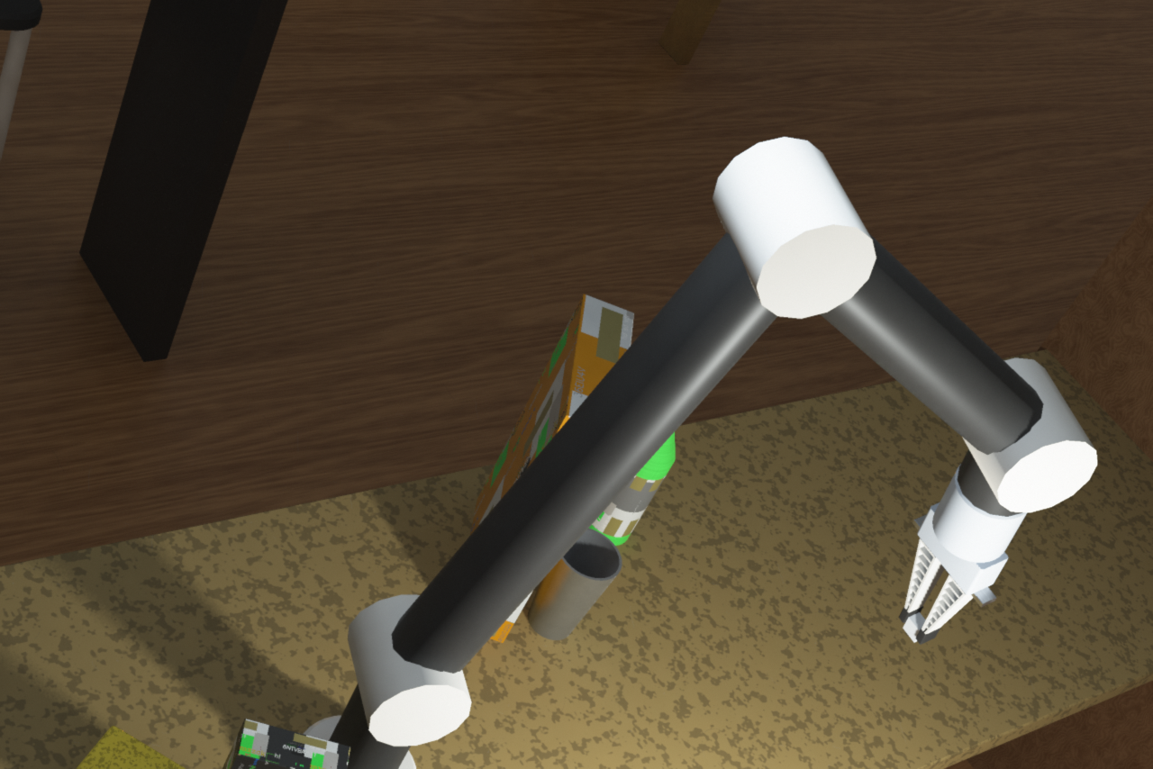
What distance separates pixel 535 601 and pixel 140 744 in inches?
18.41

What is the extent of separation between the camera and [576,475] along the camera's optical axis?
55.72 inches

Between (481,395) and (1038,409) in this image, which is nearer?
(1038,409)

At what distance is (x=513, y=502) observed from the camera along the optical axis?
1.456 metres

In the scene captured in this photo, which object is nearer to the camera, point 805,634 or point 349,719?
point 349,719

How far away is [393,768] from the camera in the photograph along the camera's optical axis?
5.361ft

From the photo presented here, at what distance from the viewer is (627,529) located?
2.054 metres

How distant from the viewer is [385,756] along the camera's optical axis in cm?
161.0

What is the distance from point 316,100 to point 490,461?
970 millimetres

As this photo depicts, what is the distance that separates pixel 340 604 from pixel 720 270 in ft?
2.300

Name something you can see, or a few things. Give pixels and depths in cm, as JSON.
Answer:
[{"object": "block", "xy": [914, 625], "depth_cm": 175.7}]

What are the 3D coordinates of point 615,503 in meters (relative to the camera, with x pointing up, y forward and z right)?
(-0.132, 2.026, 0.043)

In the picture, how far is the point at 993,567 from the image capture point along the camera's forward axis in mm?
1634

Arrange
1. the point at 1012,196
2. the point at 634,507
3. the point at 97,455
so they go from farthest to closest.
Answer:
the point at 1012,196, the point at 97,455, the point at 634,507

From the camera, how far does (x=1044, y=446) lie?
4.861 ft

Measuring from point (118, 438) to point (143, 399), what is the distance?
0.328ft

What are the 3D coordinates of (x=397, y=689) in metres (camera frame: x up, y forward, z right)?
(-0.254, 1.522, -0.149)

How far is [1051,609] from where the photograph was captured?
7.535 ft
